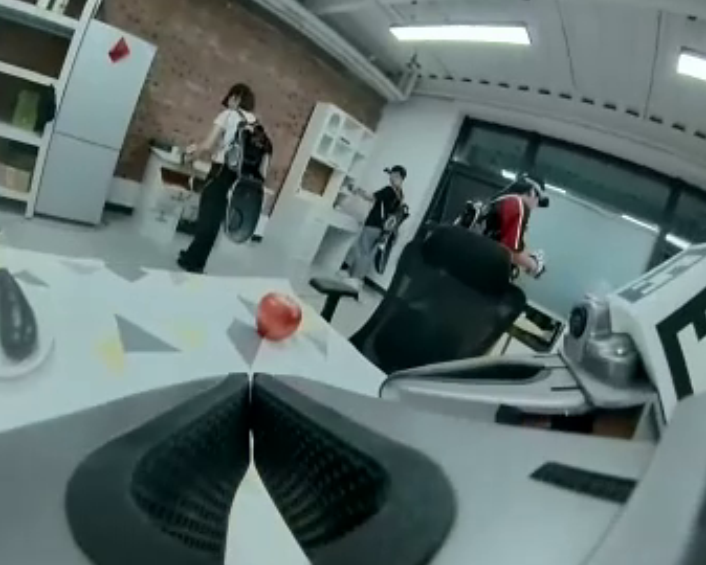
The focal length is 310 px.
Is it the surface at (399, 93) or the surface at (24, 363) that's closer to the camera? -> surface at (24, 363)
What's the depth to the surface at (183, 19), in metres? Number only. -> 1.89
Based on this photo, what's the distance between the surface at (283, 187) and the surface at (491, 111), in metres? Number only. -> 2.62
